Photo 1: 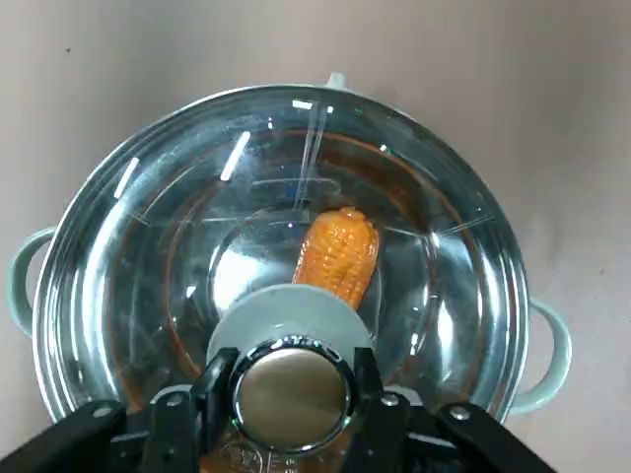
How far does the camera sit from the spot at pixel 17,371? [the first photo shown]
about 12.7 in

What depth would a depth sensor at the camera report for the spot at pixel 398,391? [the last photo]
about 5.6 in

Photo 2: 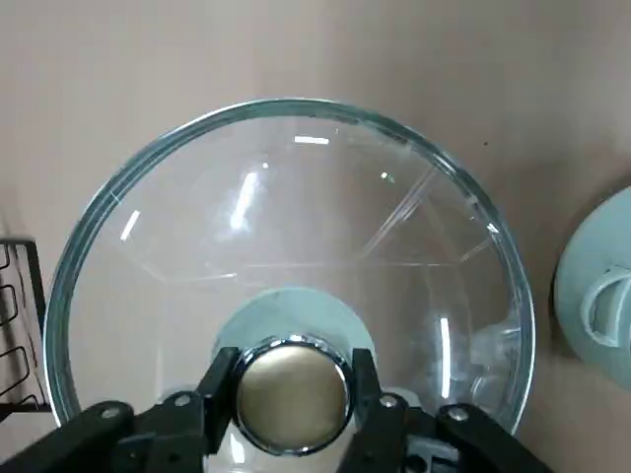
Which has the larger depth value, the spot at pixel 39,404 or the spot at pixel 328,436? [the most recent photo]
the spot at pixel 39,404

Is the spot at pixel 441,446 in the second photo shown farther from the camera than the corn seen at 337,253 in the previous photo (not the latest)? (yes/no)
no

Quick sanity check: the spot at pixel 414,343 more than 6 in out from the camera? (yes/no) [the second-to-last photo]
yes

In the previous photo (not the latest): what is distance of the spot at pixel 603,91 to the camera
about 12.6 in

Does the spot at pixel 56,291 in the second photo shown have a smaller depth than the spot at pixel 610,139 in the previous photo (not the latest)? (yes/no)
yes

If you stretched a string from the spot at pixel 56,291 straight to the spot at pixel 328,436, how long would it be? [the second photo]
about 5.8 in

